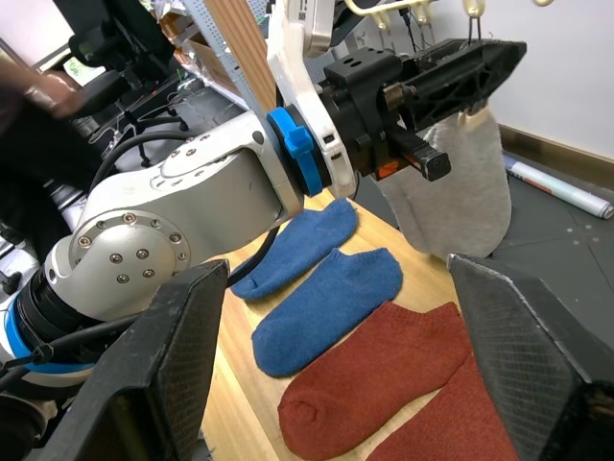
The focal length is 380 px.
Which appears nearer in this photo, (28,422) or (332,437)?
(28,422)

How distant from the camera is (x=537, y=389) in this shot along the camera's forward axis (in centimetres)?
6.6

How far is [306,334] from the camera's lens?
405mm

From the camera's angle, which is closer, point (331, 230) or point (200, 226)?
point (200, 226)

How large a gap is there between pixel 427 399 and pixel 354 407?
63mm

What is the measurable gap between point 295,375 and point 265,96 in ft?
1.194

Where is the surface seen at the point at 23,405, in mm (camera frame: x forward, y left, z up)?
(225, 171, -106)

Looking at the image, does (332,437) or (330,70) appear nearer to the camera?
(330,70)

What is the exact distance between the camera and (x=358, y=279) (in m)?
0.427

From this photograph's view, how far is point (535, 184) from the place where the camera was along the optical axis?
1068mm

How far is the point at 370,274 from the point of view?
0.426m

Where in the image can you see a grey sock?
(455, 187)

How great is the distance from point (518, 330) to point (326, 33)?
16.5 centimetres

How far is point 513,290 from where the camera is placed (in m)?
0.074

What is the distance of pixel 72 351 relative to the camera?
207 millimetres

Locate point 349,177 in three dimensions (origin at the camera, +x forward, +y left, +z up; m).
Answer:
(0.186, -0.021, 0.026)

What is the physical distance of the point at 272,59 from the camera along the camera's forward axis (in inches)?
6.99

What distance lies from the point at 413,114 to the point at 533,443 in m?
0.157
